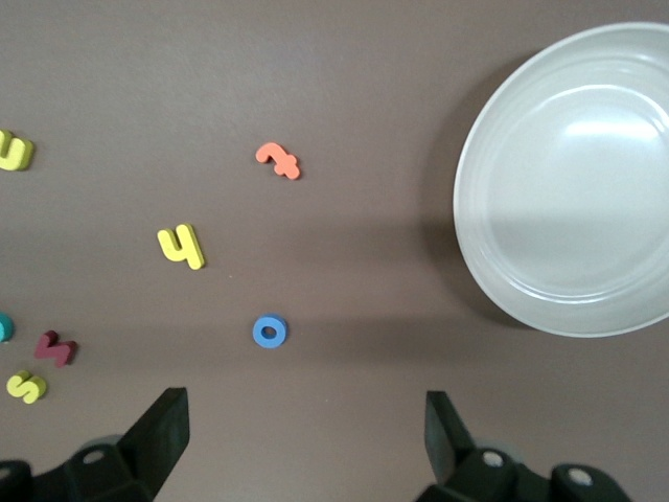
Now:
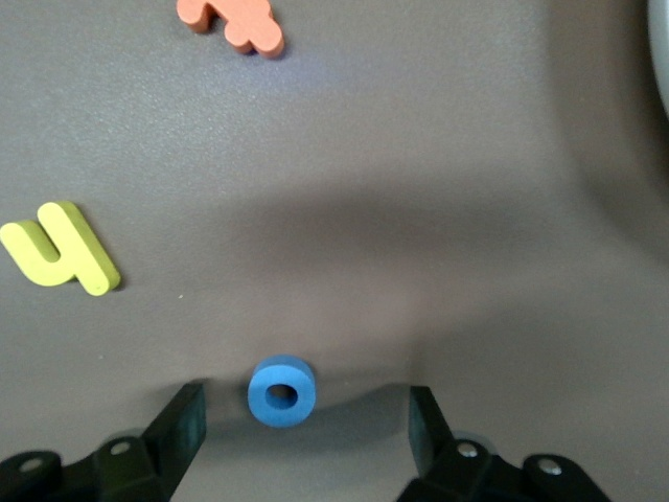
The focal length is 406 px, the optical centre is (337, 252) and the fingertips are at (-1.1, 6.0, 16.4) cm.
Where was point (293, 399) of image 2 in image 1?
[274, 335]
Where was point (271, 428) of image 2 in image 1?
[261, 347]
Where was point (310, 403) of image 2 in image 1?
[282, 338]
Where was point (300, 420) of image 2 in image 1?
[276, 345]
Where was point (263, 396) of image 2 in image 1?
[260, 331]
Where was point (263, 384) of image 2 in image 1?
[261, 325]
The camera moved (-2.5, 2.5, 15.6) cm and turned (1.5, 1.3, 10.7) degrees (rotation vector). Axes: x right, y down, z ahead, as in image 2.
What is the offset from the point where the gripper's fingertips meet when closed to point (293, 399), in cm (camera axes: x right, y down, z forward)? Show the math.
Match in image 1: (274, 335)
Lens distortion: small
With the camera's turn undone = (274, 335) rotated by (-1.5, -1.3, -10.7) degrees = (282, 358)
Parallax in y = 358 - 399 = -41 px
Pixels from centre = 358 - 252 = 106 px
Depth = (focal length * move down - pixels from centre * move ahead) / parallax = (406 * 2.5 - 106 * 15.6) / (-41) = (1015 - 1653.6) / (-41) = -638.6 / (-41) = 15.6 cm
Right of the camera = (x - centre x) * depth / focal length = (293 - 337) * 15.6 / 406 = -1.7 cm
Down from the camera = (y - centre y) * depth / focal length = (399 - 252) * 15.6 / 406 = 5.6 cm
From the fingertips = (right, down, depth) - fingertips = (-1.7, 5.6, 15.6) - (-1.1, 6.0, 16.4) = (-0.6, -0.4, -0.8) cm
Would closing now pinch that exact spot? yes
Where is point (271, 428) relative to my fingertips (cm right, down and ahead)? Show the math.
Match in image 1: (261, 347)
Lens distortion: small
With the camera's turn undone = (261, 347) rotated by (-1.5, -1.3, -10.7) degrees = (271, 372)
Parallax in y = 372 - 428 = -56 px
Pixels from centre = 372 - 252 = 120 px
Depth = (focal length * move down - pixels from centre * move ahead) / parallax = (406 * 2.5 - 120 * 15.6) / (-56) = (1015 - 1872) / (-56) = -857 / (-56) = 15.3 cm
Right of the camera = (x - centre x) * depth / focal length = (271 - 337) * 15.3 / 406 = -2.5 cm
Down from the camera = (y - centre y) * depth / focal length = (428 - 252) * 15.3 / 406 = 6.6 cm
From the fingertips = (right, down, depth) - fingertips = (-2.5, 6.6, 15.3) - (-1.1, 6.0, 16.4) = (-1.4, 0.6, -1.1) cm
Would closing now pinch that exact spot? yes
